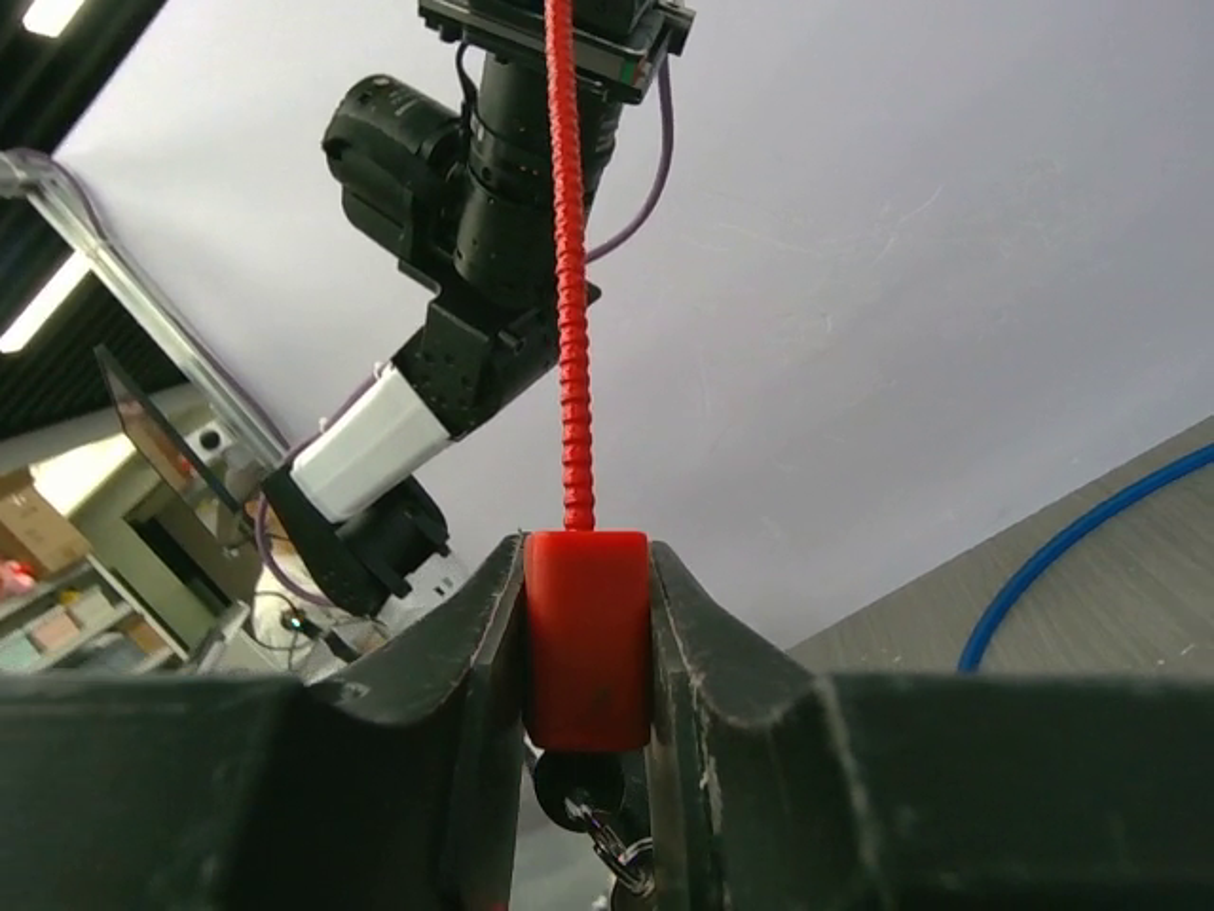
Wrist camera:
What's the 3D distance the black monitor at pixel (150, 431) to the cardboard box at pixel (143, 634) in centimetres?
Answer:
365.3 centimeters
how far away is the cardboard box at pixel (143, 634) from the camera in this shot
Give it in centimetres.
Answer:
384.1 centimeters
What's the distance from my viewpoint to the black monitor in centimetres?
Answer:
83.3 centimeters
